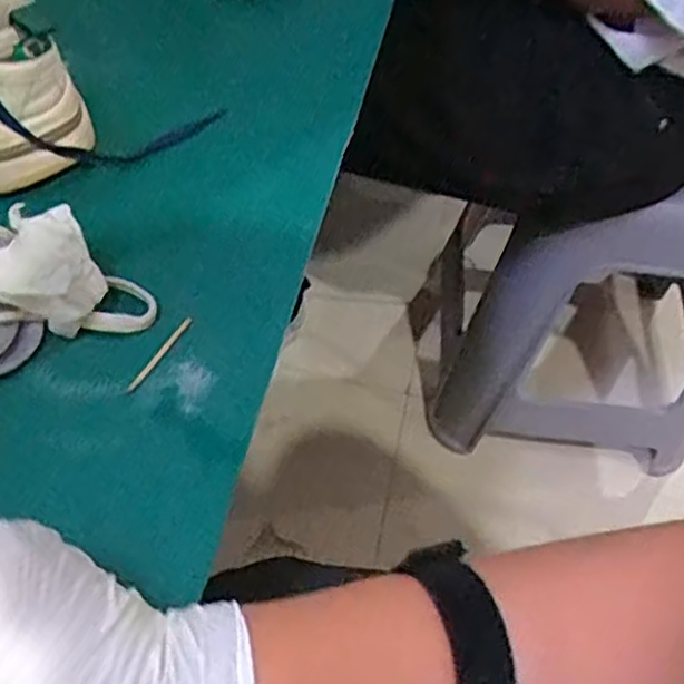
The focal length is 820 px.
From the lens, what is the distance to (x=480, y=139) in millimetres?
869

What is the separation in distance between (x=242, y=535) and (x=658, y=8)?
74.0 cm

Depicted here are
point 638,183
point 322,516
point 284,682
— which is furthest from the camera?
point 322,516

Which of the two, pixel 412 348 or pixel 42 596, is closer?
pixel 42 596

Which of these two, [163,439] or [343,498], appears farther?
[343,498]

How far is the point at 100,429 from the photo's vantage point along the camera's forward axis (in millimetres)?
368

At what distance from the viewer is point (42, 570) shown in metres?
0.258

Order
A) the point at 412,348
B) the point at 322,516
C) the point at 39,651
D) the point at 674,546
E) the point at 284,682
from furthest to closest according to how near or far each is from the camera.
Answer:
the point at 412,348, the point at 322,516, the point at 674,546, the point at 284,682, the point at 39,651

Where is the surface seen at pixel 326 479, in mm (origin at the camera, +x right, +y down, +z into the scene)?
(-23, 200, 1179)

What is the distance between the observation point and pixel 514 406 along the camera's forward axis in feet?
3.714

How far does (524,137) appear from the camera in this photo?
2.793ft

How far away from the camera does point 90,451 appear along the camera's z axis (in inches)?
14.18

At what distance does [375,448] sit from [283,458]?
14.6 centimetres

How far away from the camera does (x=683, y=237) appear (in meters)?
0.897

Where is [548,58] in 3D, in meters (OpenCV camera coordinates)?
(0.183, -0.254, 0.763)

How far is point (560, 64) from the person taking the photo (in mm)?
763

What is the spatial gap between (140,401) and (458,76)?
57.0 cm

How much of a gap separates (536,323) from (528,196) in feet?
1.701

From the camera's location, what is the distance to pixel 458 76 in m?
0.825

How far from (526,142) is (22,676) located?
744 millimetres

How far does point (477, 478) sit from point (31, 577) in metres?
1.021

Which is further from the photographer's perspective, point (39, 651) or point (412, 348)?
point (412, 348)

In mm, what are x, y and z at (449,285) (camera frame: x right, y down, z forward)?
(180, -94, 1420)
